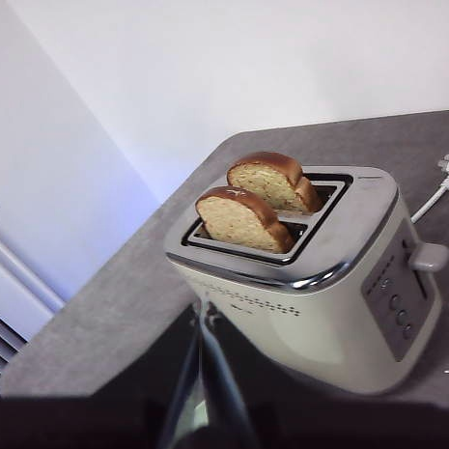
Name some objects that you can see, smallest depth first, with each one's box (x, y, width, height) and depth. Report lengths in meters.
bread slice: [196, 186, 99, 67]; 0.442 m
bread slice: [227, 152, 96, 60]; 0.443 m

